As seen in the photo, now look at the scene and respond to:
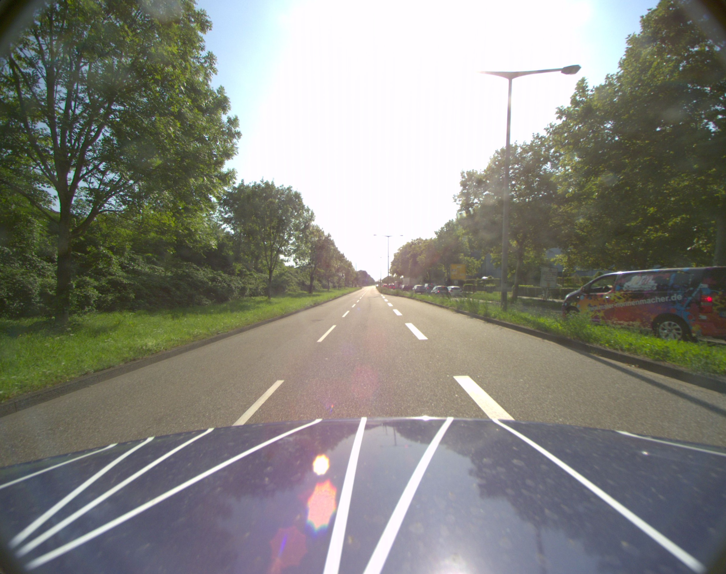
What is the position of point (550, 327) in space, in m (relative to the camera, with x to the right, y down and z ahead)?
(5.25, 1.06, 7.20)

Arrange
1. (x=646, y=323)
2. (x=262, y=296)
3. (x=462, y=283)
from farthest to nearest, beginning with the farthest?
1. (x=462, y=283)
2. (x=262, y=296)
3. (x=646, y=323)

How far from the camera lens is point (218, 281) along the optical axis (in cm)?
2036

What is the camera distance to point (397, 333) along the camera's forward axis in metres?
8.71

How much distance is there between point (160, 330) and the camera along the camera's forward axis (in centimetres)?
855

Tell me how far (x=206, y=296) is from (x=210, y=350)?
11.3m

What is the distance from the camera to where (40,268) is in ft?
32.4

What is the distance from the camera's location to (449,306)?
49.8ft

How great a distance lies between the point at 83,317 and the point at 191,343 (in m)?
5.85

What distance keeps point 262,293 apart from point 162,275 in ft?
31.5

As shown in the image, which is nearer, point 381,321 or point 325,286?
point 381,321

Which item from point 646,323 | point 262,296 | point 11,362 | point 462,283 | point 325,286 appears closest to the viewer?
point 11,362

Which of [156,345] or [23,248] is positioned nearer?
[156,345]

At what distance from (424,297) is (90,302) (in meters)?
20.8

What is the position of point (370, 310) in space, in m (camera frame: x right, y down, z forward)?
(0.41, 1.39, 16.90)

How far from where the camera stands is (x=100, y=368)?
4896 millimetres

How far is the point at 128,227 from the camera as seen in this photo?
33.9 ft

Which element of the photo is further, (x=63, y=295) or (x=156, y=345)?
(x=63, y=295)

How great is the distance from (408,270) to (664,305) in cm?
7275

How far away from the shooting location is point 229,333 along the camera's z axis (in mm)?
8710

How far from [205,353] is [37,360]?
115 inches

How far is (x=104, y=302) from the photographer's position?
10.3m

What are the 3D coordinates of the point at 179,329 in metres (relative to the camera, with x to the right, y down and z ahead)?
(-6.66, 1.43, 9.20)
